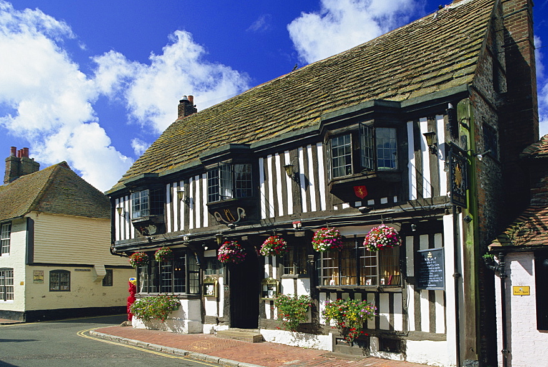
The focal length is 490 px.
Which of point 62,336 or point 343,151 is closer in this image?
point 343,151

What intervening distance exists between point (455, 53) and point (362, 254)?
17.1 feet

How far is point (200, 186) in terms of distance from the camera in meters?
16.1

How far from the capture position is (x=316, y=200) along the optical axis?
12.6 m

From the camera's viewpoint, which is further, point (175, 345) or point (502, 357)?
point (175, 345)

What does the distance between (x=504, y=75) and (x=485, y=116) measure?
2219 mm

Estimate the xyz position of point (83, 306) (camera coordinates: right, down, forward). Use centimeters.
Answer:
(-1002, 650, 2567)

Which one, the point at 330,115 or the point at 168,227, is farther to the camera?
the point at 168,227

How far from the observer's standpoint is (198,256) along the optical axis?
633 inches

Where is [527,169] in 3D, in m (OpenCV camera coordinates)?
(5.67, -0.31, 10.78)

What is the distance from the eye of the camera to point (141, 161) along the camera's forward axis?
20.7m

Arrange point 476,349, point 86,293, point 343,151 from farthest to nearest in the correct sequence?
point 86,293
point 343,151
point 476,349

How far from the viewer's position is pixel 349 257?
38.7ft

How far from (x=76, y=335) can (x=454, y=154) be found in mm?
13998

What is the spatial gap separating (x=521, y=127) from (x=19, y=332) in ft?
60.2

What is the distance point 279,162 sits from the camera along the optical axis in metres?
13.7

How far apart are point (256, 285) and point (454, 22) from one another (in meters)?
9.73

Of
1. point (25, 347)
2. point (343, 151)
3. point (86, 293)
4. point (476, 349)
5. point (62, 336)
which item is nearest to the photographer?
point (476, 349)

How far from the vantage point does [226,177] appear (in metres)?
14.4

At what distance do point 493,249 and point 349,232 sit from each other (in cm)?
332

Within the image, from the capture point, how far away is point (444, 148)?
10.2m

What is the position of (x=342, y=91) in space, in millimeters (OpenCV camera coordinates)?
(1890, -2554, 13400)

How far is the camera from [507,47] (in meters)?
12.7
